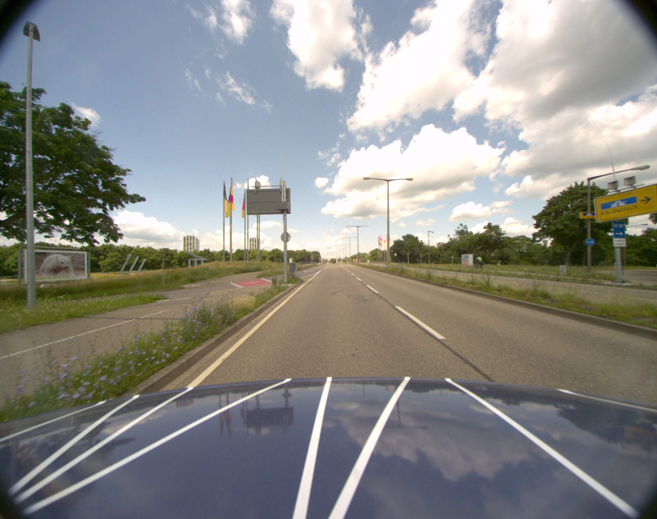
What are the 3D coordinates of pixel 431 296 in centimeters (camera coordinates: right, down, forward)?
(423, 142, 957)

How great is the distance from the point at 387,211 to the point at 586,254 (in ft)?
219

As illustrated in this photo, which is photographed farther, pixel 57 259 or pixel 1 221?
pixel 57 259

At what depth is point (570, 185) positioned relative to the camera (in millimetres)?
38515

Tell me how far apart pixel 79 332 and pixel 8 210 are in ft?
63.0

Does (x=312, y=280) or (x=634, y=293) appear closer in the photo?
(x=634, y=293)

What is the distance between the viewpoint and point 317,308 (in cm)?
796

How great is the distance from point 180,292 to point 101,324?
10.6 metres

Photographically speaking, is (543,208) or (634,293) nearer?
(634,293)

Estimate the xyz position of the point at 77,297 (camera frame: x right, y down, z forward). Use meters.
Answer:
(-14.88, 2.09, 13.63)

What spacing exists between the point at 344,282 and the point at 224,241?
45540mm

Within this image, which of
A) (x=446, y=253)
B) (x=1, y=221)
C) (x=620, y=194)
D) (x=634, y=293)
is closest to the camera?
(x=634, y=293)

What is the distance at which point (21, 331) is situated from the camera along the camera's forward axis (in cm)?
488

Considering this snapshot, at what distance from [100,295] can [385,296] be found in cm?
1651

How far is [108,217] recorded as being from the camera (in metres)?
15.8

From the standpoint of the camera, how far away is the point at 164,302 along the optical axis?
33.4ft

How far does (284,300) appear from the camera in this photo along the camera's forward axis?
9824 millimetres

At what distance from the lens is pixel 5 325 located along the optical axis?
5443 mm

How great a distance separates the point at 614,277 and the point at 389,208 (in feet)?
59.5

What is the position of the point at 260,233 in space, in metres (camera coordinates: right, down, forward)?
(-16.38, -6.85, 54.76)

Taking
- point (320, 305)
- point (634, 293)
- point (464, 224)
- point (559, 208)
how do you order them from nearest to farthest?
point (320, 305) → point (634, 293) → point (559, 208) → point (464, 224)

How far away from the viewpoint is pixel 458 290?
396 inches

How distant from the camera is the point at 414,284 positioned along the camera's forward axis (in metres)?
13.7
